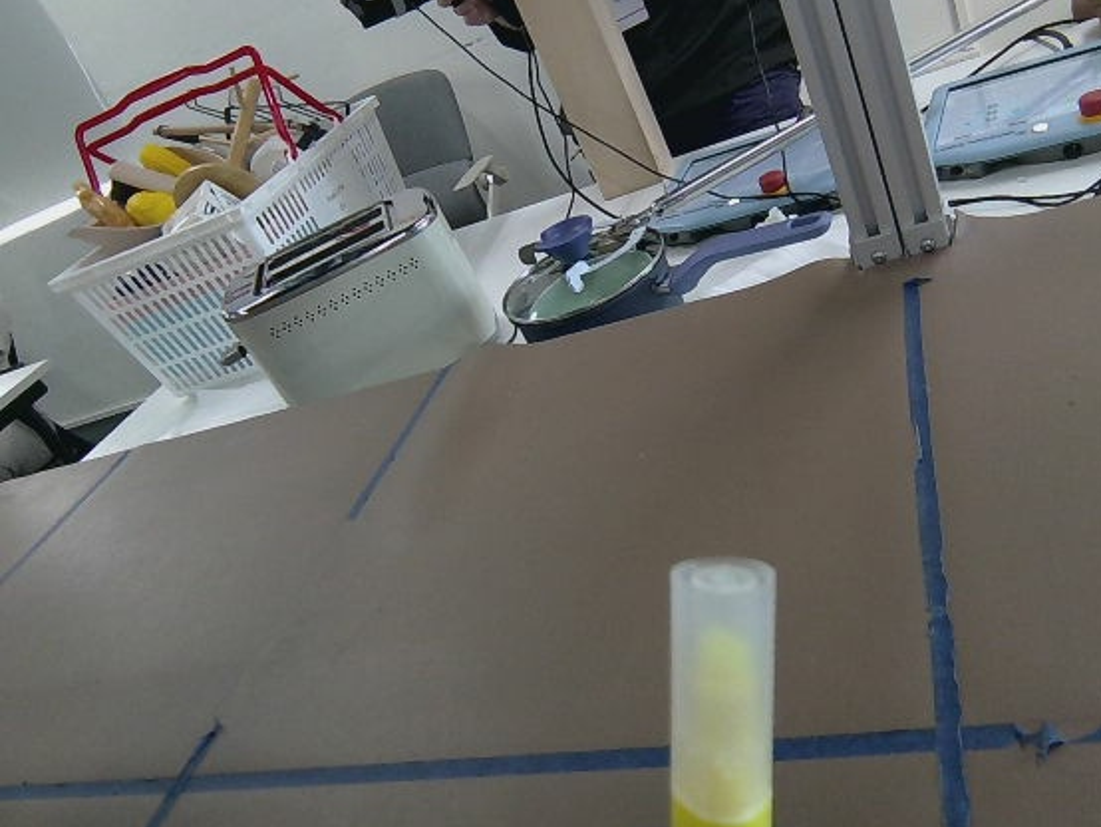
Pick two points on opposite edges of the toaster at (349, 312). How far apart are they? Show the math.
True size ~ 24.5 cm
Edge pixels: (253, 359), (466, 257)
Size in the image = sqrt((466 - 253)**2 + (359 - 257)**2) = 236 px
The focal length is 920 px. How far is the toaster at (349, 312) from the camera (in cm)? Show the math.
Distance from the camera = focal length * true size / size in the image = 920 * 24.5 / 236 = 95.5 cm
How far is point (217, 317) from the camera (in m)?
1.231
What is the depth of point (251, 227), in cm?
116.1
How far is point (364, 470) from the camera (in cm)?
71.4
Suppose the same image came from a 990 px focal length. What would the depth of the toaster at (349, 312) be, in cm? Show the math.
Distance from the camera = focal length * true size / size in the image = 990 * 24.5 / 236 = 102.8 cm
